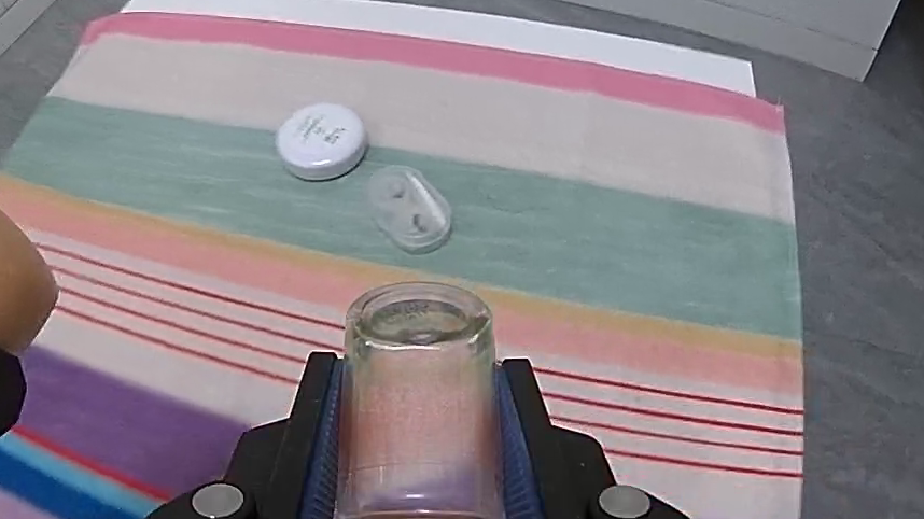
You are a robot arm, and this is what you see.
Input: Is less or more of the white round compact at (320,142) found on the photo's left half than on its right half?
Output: More.
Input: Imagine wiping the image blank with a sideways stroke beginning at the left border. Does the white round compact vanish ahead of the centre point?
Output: Yes.
